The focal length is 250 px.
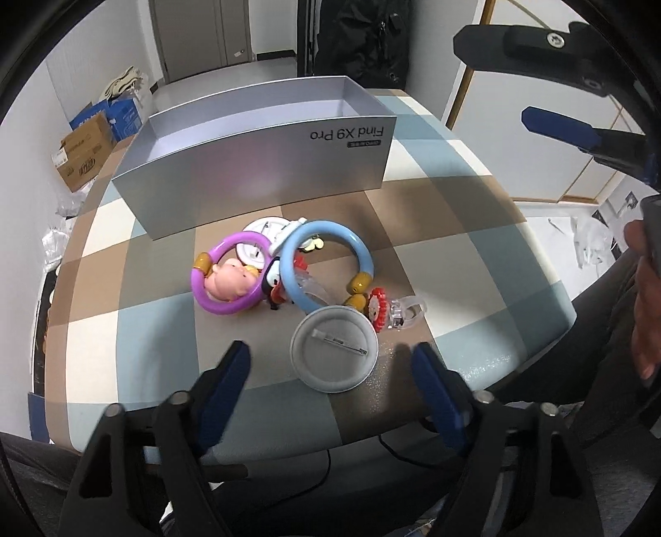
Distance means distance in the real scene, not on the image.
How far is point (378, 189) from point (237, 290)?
12.9 centimetres

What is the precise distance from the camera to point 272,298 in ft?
0.410

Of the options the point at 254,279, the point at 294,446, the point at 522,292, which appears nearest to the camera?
the point at 294,446

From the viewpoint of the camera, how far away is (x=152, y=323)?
126 mm

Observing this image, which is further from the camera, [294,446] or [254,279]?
[254,279]

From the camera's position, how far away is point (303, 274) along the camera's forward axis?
131 millimetres

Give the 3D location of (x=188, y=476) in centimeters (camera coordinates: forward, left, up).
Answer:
(3.9, 3.3, -4.6)

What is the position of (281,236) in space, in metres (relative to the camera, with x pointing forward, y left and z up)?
(0.123, 0.024, 0.023)

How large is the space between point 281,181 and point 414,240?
0.315 ft

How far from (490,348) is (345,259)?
0.105 metres

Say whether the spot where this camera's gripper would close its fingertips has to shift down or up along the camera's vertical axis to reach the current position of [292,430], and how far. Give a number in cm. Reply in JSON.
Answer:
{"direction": "down", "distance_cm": 3.6}

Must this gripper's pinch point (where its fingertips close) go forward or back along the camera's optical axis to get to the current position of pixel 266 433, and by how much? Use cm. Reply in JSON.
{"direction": "back", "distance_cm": 2.6}

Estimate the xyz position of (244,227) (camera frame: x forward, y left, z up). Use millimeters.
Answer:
(163, 57, 36)

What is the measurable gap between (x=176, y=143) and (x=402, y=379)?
0.847 feet

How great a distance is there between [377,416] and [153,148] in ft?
0.840

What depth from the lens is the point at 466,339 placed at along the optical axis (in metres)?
0.131

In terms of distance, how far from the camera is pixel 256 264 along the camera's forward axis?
14.6 centimetres

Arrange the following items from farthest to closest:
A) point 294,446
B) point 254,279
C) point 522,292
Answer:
point 522,292
point 254,279
point 294,446

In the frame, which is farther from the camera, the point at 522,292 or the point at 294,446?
the point at 522,292

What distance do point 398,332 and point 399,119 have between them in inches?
9.88

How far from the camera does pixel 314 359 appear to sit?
11.4 centimetres

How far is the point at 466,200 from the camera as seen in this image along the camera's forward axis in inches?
7.34

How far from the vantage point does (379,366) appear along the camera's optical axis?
0.405 ft

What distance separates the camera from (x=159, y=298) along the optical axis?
13.5 cm

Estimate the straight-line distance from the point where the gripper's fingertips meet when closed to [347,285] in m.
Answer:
0.036

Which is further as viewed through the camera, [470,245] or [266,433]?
[470,245]

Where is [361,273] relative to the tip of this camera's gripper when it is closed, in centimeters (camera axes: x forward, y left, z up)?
(0.8, -1.8, 3.9)
